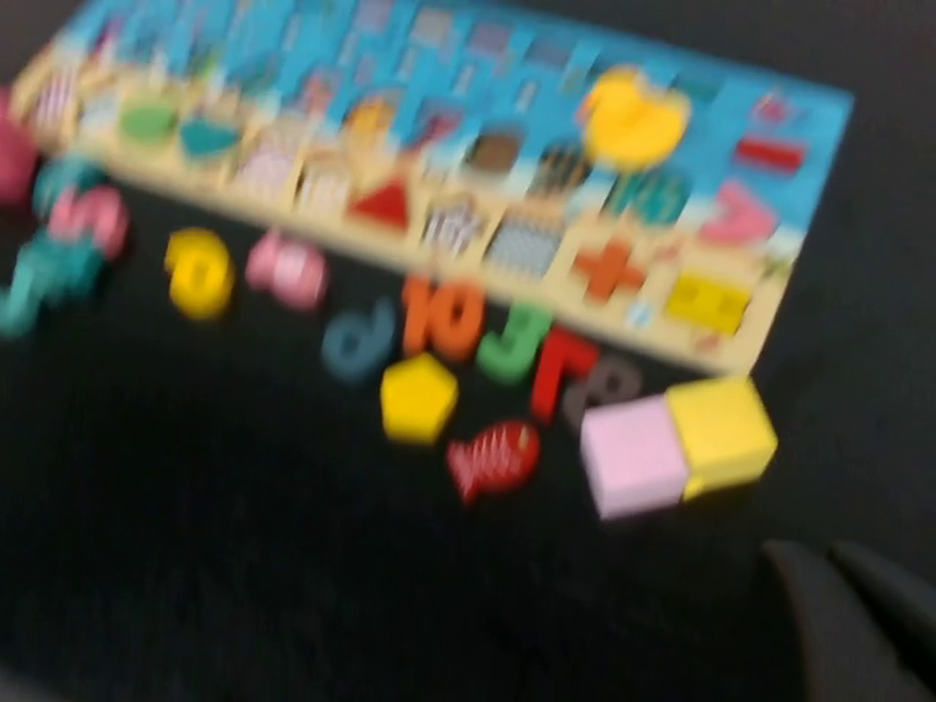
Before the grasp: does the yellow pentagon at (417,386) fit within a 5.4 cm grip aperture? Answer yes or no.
yes
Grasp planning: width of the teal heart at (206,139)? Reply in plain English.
Somewhere near 3.4 cm.
